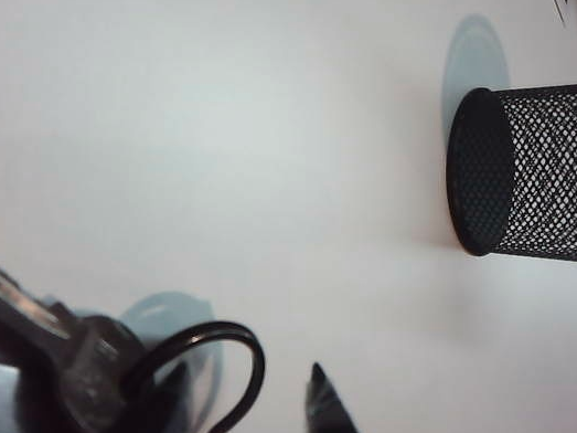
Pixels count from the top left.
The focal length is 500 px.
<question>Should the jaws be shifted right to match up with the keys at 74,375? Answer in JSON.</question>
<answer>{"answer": false}</answer>
